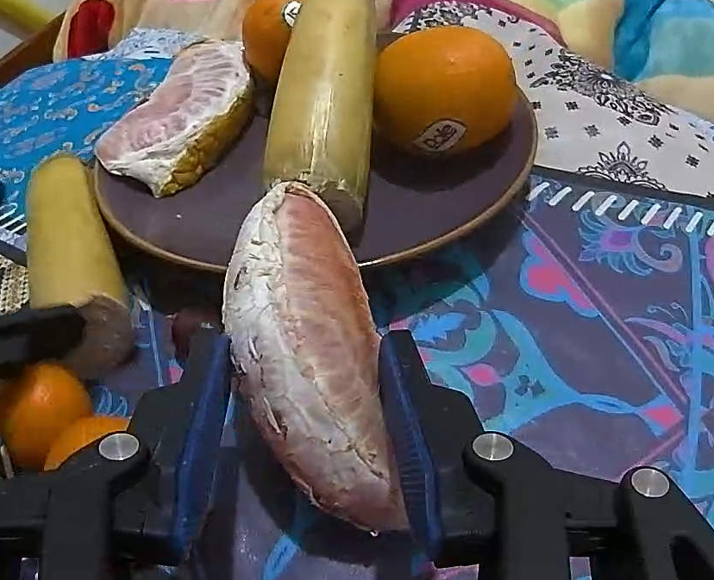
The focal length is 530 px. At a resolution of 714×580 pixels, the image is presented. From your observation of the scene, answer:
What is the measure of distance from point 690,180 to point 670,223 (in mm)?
32

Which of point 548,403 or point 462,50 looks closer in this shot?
point 548,403

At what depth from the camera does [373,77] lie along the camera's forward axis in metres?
0.191

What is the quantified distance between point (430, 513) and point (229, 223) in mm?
149

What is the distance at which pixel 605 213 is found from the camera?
0.641ft

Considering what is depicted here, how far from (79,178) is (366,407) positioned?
0.159 metres

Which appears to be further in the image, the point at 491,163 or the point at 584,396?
the point at 491,163

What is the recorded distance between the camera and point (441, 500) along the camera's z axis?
0.074 metres

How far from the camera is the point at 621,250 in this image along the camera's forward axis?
0.183m

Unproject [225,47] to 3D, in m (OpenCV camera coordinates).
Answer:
(-0.069, -0.128, 0.255)

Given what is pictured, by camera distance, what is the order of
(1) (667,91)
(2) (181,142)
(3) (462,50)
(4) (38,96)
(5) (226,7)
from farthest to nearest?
(5) (226,7), (1) (667,91), (4) (38,96), (2) (181,142), (3) (462,50)

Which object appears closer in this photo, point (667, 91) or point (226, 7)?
point (667, 91)

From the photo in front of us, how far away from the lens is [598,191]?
204 millimetres

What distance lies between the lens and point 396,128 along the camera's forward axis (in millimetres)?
198

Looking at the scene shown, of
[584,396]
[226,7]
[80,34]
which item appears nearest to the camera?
[584,396]

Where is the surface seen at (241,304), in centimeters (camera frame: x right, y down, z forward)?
(-2.5, 0.3, 11.7)

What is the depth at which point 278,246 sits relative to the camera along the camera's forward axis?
0.401ft

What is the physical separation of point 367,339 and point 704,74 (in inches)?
16.48

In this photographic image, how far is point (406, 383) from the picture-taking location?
99 millimetres

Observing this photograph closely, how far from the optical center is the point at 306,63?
0.596ft

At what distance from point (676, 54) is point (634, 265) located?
1.059 feet

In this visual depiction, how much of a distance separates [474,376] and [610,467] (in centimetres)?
5.1

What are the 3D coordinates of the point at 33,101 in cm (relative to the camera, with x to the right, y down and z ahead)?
(-22.8, -12.9, 30.9)
